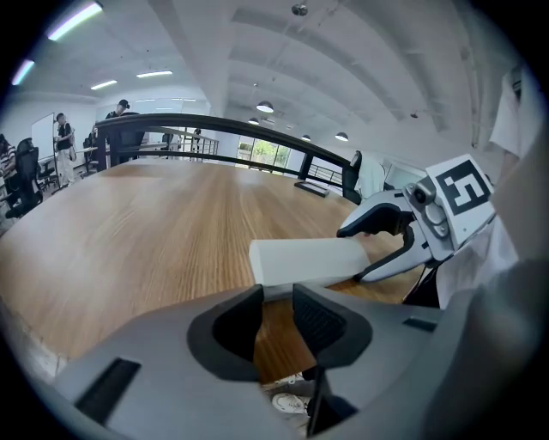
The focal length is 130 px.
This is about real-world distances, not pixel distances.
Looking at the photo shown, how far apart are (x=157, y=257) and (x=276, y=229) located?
0.582 ft

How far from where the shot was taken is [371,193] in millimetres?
813

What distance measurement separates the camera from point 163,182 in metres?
0.285

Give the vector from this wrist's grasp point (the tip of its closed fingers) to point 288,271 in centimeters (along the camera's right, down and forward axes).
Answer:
(0.5, -0.6, 0.3)

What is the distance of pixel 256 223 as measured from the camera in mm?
224

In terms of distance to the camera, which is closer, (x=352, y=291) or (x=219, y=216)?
(x=352, y=291)

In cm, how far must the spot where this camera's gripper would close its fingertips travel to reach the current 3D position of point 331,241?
8.4

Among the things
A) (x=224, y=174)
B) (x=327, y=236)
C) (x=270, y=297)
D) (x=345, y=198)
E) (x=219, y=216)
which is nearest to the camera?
(x=270, y=297)

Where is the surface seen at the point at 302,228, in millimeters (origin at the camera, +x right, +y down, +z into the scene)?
(56, 17, 252)

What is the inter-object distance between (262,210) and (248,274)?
0.171 meters

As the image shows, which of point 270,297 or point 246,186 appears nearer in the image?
point 270,297

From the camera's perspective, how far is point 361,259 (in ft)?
0.511

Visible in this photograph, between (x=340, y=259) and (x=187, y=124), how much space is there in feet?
3.158

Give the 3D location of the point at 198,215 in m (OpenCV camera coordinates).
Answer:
(-0.128, -0.007, 0.202)

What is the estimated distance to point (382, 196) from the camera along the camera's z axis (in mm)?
162

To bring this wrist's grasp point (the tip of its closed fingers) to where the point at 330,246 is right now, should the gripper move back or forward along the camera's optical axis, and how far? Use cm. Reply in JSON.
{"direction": "forward", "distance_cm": 3.7}

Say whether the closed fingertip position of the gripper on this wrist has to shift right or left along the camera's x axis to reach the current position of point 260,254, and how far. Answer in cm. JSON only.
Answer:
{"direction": "left", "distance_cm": 2.1}

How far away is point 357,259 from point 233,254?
16.1 centimetres

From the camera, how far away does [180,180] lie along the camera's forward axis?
0.324 meters

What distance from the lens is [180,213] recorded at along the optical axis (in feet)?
0.629

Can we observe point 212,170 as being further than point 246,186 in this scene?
Yes

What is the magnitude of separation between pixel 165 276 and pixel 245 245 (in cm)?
10.0

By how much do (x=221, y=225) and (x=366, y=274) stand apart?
0.216 metres

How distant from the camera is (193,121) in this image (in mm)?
580

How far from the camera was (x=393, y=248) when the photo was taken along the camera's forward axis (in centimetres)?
27.3

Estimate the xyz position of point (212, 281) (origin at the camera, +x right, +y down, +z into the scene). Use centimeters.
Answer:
(-5.9, 6.0, 11.1)

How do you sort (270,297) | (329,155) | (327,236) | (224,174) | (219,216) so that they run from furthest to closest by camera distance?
1. (329,155)
2. (224,174)
3. (327,236)
4. (219,216)
5. (270,297)
